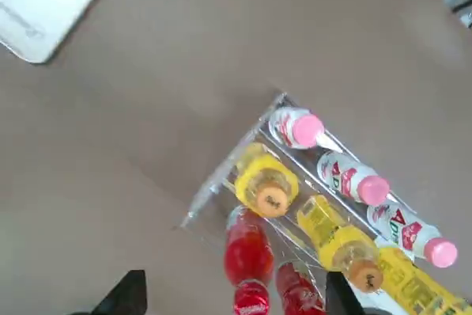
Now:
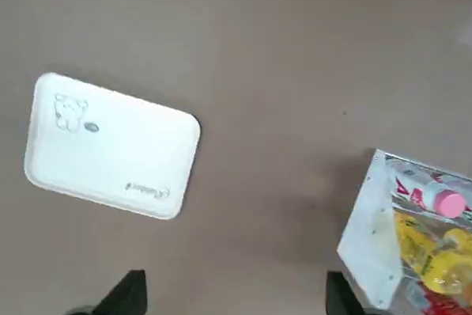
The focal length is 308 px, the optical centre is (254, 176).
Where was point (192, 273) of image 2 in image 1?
[36, 140]
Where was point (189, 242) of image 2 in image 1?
[46, 103]
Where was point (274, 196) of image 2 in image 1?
[159, 93]
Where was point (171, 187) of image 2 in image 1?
[48, 30]
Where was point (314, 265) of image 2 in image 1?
[172, 191]
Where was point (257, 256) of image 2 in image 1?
[115, 152]
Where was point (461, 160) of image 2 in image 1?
[364, 145]
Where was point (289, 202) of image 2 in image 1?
[172, 107]
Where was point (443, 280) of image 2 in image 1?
[249, 181]
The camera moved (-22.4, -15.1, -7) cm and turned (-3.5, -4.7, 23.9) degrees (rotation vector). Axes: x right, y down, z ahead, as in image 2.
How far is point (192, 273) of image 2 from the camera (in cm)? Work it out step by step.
Same point in image 1: (36, 140)
Lens distortion: small
Corrected for the turn = (36, 140) rotated by (3.5, 4.7, -23.9) degrees = (71, 206)
Disparity in x = 71 − 192 = -121 px
Pixels from centre = 71 − 254 = -183 px
Depth = (focal length × move right − pixels from centre × move ahead) / disparity = (308 × (-22.4) − (-183) × (-7)) / (-121) = (-6899.2 − 1281) / (-121) = -8180.2 / (-121) = 67.6 cm
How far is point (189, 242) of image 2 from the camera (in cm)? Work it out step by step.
Same point in image 1: (46, 103)
Lens distortion: small
Corrected for the turn = (46, 103) rotated by (3.5, 4.7, -23.9) degrees = (64, 170)
Disparity in x = 64 − 189 = -125 px
Pixels from centre = 64 − 254 = -190 px
Depth = (focal length × move right − pixels from centre × move ahead) / disparity = (308 × (-22.4) − (-190) × (-7)) / (-125) = (-6899.2 − 1330) / (-125) = -8229.2 / (-125) = 65.8 cm
